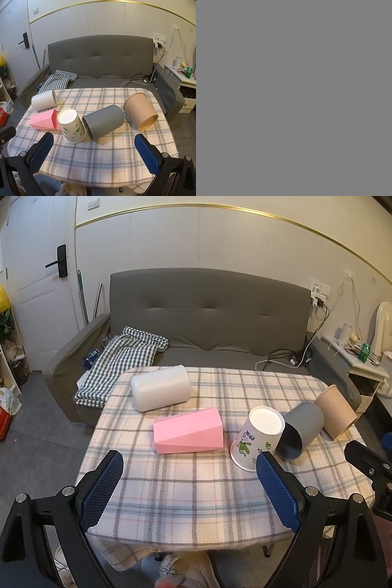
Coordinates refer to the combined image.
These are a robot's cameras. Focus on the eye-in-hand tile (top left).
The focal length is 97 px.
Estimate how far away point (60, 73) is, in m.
0.993
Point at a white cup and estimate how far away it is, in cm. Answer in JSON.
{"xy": [44, 100], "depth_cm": 34.2}
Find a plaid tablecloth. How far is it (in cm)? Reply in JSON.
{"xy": [104, 151], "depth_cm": 23.5}
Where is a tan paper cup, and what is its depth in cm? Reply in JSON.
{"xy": [141, 112], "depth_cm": 23.6}
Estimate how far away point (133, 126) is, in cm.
28.3
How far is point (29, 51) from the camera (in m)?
1.009
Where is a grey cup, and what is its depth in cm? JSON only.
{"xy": [104, 122], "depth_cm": 23.4}
